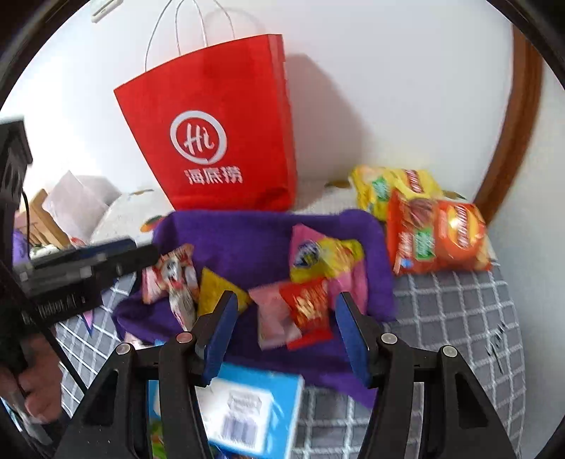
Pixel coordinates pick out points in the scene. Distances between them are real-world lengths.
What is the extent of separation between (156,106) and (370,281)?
13.57 inches

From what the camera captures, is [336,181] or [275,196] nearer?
[275,196]

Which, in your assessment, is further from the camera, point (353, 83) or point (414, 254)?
point (353, 83)

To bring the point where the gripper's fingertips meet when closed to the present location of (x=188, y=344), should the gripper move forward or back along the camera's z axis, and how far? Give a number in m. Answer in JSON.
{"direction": "back", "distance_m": 0.061}

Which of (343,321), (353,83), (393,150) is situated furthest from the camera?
(393,150)

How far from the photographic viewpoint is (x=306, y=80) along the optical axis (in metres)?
0.276

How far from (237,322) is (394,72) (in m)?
0.437

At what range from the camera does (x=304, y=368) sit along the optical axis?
192 millimetres

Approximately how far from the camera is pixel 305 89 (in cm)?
29.0

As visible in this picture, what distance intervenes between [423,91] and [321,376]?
441 millimetres

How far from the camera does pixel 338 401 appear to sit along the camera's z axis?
0.181m

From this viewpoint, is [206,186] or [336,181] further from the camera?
[336,181]

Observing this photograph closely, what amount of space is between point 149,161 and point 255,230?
207 mm

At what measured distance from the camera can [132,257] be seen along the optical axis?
116mm

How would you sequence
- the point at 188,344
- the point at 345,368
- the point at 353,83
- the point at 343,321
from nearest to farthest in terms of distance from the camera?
the point at 188,344, the point at 343,321, the point at 345,368, the point at 353,83

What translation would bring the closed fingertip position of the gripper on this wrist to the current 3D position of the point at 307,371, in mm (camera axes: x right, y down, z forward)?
(18, 90, 52)

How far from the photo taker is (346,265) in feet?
0.757

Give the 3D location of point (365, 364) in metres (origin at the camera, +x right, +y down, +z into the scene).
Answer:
(0.029, 0.046, 0.066)

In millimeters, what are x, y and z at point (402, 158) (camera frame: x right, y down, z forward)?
(230, -163, 365)

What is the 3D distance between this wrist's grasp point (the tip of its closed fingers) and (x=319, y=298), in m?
0.100

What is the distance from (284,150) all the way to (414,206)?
0.184 metres

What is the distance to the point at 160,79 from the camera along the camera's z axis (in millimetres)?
174

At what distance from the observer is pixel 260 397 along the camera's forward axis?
0.146m

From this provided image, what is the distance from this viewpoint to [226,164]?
278 millimetres

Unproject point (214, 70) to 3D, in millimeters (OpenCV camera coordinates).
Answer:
(-78, -184, 172)

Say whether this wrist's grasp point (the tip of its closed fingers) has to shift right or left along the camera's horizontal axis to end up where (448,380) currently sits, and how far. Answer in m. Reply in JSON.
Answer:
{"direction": "right", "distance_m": 0.054}

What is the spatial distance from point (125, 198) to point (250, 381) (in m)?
0.555
